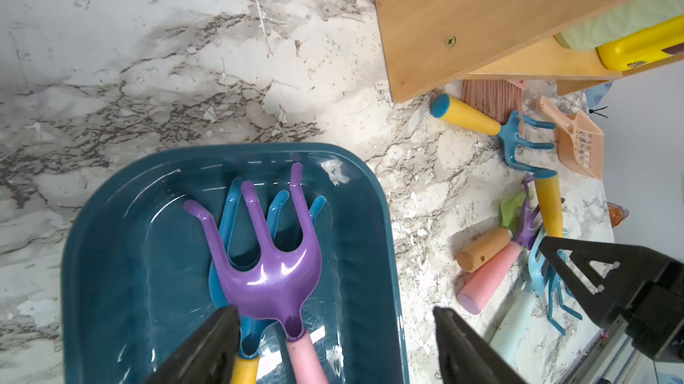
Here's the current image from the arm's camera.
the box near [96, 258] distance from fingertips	4.6in.
